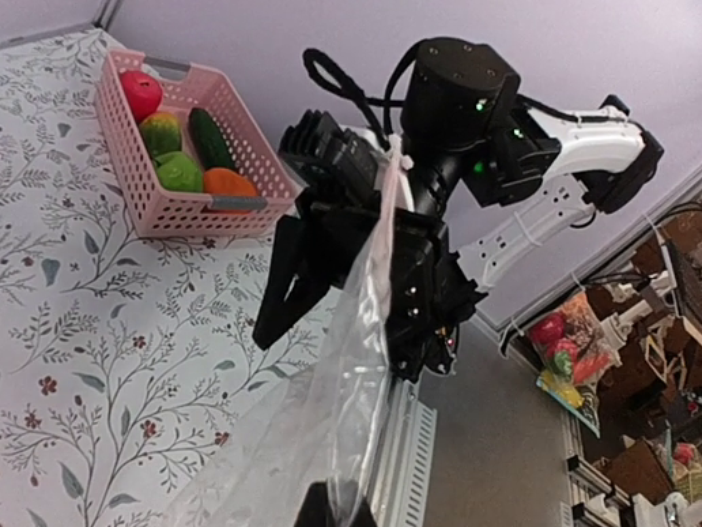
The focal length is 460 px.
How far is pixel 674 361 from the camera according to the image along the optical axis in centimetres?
369.6

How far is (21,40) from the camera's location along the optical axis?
0.535m

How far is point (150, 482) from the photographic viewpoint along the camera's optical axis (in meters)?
0.333

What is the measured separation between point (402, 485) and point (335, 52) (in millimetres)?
653

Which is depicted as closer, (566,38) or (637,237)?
(566,38)

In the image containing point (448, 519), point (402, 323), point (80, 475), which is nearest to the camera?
point (402, 323)

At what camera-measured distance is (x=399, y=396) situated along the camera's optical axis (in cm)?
60.5

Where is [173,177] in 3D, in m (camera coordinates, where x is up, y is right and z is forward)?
(0.093, -0.193, 0.474)

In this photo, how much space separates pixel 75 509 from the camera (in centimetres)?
27.6

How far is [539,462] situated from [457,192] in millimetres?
503

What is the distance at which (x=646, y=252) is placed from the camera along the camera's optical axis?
2.502ft

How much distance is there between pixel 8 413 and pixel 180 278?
246 millimetres

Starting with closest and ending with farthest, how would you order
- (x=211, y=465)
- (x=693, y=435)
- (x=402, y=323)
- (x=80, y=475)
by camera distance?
(x=402, y=323)
(x=80, y=475)
(x=211, y=465)
(x=693, y=435)

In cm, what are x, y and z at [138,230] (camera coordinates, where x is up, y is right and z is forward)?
(3.7, -23.9, 48.3)

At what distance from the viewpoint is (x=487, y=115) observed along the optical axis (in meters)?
0.270

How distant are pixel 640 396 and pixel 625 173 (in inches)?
150.76

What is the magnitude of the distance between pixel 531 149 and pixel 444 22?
434mm

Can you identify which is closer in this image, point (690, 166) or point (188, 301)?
point (188, 301)

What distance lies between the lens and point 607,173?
0.484 m

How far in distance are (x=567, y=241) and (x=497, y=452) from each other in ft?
1.337

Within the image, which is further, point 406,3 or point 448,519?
point 406,3

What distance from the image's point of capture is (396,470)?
517mm

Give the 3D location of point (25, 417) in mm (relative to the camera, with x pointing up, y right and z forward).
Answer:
(-123, -259, 293)
